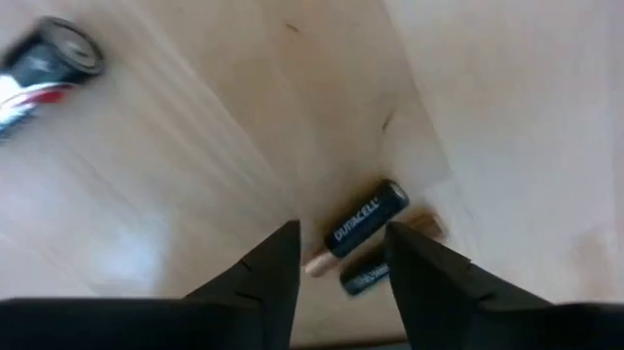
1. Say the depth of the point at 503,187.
approximately 10.4 cm
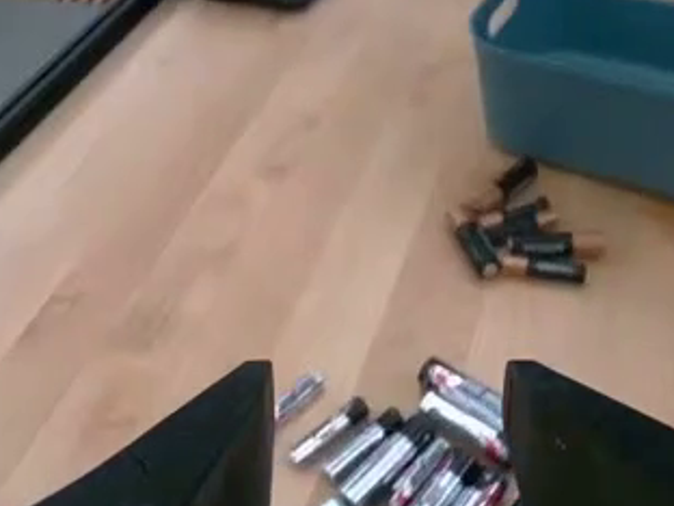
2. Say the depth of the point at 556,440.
approximately 8.7 cm
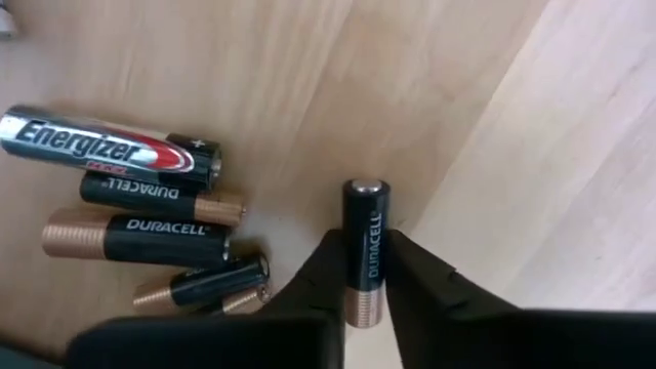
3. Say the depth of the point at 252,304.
approximately 10.7 cm
